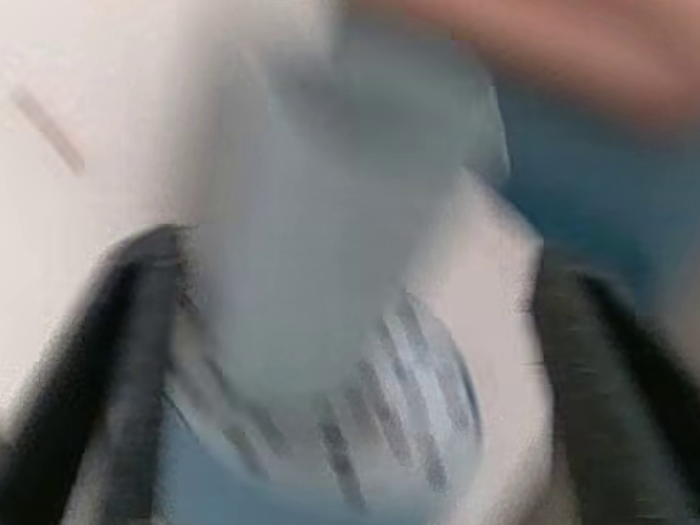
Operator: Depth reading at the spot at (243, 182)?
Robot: 11.6 inches
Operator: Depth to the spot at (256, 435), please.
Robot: 12.5 inches
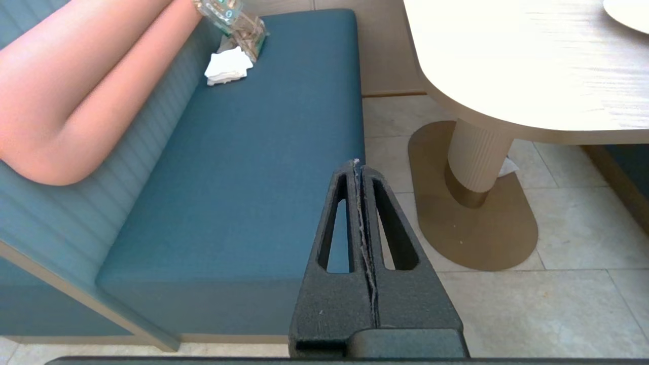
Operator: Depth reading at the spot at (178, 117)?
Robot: 35.6 inches
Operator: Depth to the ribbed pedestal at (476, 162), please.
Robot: 41.2 inches
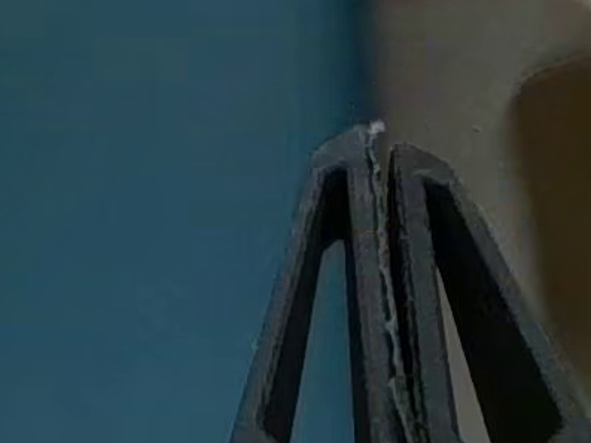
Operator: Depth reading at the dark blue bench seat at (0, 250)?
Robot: 28.1 inches
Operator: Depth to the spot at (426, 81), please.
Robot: 60.2 inches
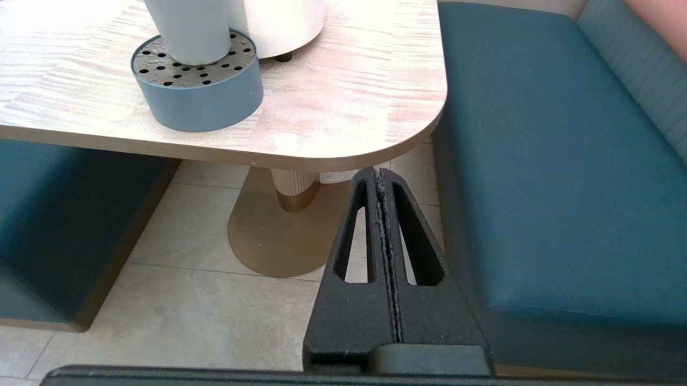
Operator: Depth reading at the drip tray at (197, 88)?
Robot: 11.8 inches
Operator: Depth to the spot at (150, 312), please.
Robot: 36.7 inches
